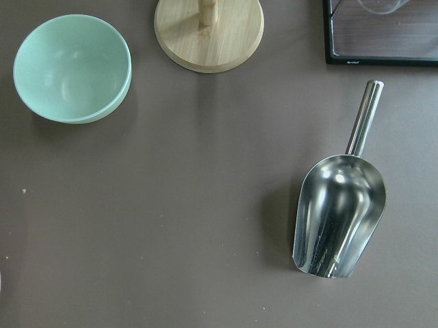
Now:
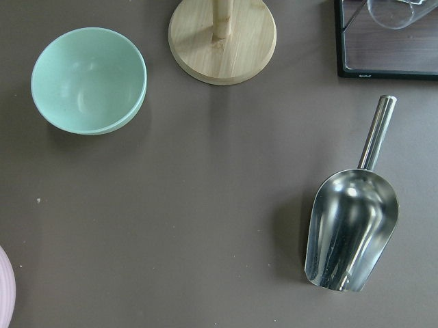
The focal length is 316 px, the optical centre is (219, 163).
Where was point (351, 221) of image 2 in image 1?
[339, 208]
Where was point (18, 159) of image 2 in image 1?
[2, 150]
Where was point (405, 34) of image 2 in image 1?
[393, 20]
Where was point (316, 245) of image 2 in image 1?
[304, 233]
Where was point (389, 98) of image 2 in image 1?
[376, 83]
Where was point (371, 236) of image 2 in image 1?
[359, 222]
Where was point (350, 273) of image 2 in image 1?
[338, 260]
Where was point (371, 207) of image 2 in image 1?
[359, 193]
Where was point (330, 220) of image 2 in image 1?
[318, 207]
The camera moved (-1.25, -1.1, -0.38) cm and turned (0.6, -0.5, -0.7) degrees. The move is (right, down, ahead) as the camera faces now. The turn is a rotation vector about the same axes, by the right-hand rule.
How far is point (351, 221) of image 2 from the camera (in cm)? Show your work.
In image 1: (339, 208)
Lens distortion: small
With the camera's turn undone = (339, 208) rotated by (-0.6, 0.5, 0.7) degrees = (342, 213)
Parallax in x = 342 − 351 = -9 px, too small to triangulate
Depth by eye ≈ 37.8 cm
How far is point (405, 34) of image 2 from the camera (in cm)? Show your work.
In image 1: (393, 20)
Lens distortion: small
With the camera's turn undone = (393, 20) rotated by (-0.6, 0.5, 0.7) degrees = (398, 25)
Parallax in y = 25 − 34 = -9 px, too small to triangulate
Depth by eye ≈ 44.7 cm
